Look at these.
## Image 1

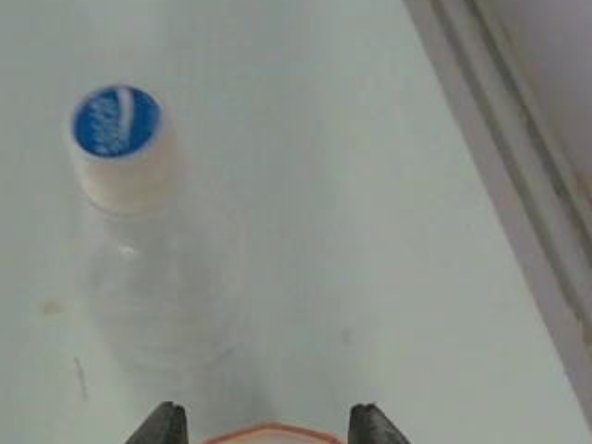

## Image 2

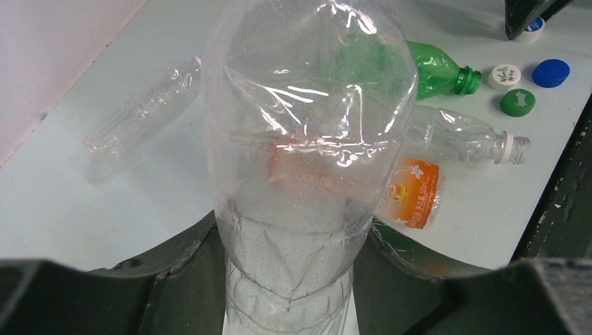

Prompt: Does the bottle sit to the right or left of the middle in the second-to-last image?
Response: left

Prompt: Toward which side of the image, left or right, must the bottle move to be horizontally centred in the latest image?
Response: left

